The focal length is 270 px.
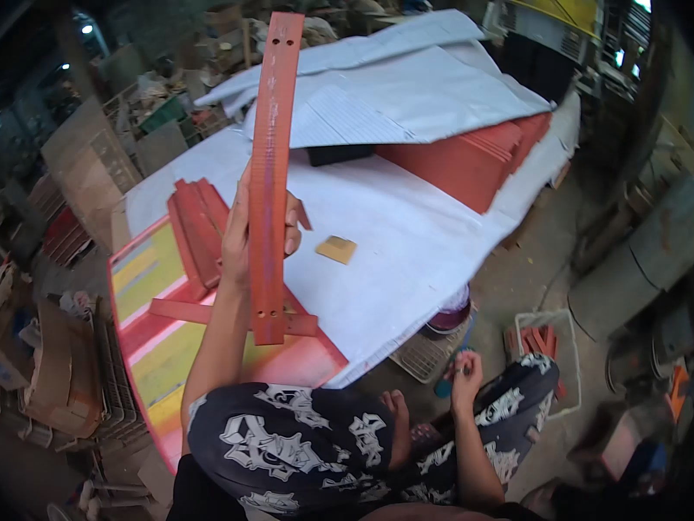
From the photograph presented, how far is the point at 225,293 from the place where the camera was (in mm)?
278

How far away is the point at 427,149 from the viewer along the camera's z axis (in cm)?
53.1

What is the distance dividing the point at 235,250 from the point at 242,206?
0.150ft

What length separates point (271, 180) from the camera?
9.39 inches

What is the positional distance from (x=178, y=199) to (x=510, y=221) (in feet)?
2.733

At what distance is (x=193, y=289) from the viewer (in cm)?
46.5

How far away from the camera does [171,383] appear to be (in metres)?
0.375

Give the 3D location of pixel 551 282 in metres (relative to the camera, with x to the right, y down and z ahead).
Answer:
(1.137, 0.129, 1.161)

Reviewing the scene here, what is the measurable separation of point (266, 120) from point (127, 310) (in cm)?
55.2

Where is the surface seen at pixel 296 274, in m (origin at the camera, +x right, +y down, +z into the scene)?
(-0.095, 0.026, 0.494)

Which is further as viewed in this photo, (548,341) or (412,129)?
(548,341)

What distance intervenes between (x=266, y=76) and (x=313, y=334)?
1.209ft

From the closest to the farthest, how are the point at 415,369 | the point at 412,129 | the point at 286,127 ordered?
the point at 286,127, the point at 412,129, the point at 415,369

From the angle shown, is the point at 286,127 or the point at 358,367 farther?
the point at 358,367

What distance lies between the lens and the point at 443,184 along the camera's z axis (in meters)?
0.568

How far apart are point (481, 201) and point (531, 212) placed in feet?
4.142

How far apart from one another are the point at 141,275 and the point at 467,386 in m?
0.758

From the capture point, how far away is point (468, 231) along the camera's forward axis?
52.8 cm

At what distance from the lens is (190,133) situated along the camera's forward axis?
1.638 metres

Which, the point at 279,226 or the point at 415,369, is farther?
the point at 415,369

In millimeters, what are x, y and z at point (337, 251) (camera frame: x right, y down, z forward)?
(-19, -18, 518)

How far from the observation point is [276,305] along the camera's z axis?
27.9 cm

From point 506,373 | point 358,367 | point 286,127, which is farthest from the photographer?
point 506,373
